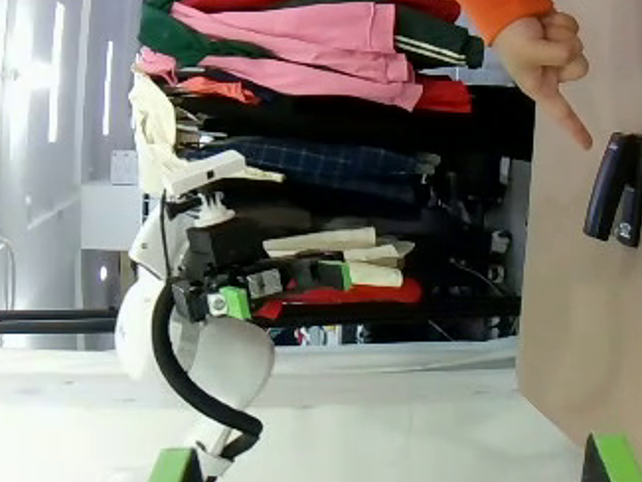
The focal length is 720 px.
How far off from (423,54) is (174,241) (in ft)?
4.417

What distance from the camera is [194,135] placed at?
6.181ft

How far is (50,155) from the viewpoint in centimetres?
464.8

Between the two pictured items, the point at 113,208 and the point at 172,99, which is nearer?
the point at 172,99

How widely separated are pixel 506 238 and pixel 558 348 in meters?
2.397

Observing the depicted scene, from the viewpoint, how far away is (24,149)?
415.2 cm

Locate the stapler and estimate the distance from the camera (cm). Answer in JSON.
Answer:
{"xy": [619, 188], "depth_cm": 68.4}

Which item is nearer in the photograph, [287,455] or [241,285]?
[241,285]

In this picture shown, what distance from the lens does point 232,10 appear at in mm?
1816

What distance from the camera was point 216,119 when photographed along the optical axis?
1.893 m

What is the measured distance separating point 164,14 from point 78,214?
3.852 m

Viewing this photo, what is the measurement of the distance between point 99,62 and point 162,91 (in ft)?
12.197

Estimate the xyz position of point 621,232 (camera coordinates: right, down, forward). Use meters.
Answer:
(0.316, -0.010, 0.714)

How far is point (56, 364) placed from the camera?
7.001ft

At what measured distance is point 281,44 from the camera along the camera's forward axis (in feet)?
5.784

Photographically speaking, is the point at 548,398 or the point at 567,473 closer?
the point at 548,398

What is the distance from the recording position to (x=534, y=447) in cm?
203.3

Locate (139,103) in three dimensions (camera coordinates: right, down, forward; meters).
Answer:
(-0.501, -0.374, 1.906)
